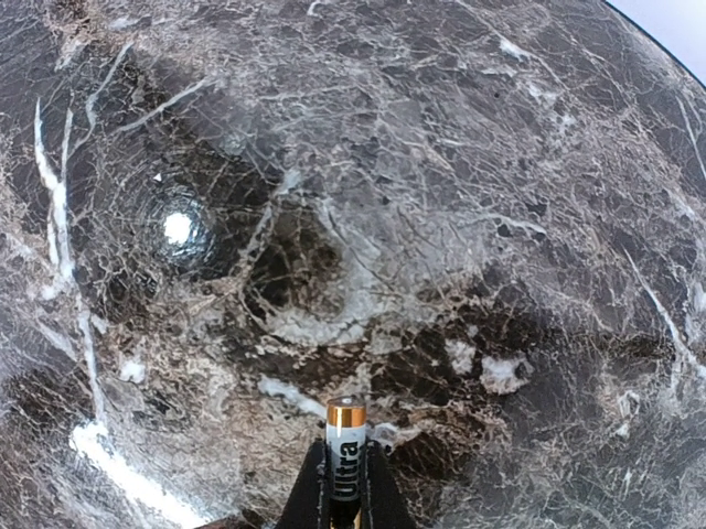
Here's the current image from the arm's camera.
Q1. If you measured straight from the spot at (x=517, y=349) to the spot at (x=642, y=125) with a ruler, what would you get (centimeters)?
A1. They're about 10.4 cm apart.

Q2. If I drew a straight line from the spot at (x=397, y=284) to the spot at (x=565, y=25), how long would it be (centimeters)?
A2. My estimate is 12.7 cm.

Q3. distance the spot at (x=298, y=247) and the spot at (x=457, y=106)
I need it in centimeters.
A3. It's about 6.6 cm.

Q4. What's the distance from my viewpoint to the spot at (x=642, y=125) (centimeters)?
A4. That's 10.9 cm.

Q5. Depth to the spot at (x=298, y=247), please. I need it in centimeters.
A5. Close to 10.3 cm.

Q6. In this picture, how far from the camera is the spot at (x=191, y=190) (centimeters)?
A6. 10.4 cm from the camera.

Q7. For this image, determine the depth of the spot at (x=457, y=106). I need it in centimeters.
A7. 10.7 cm from the camera.

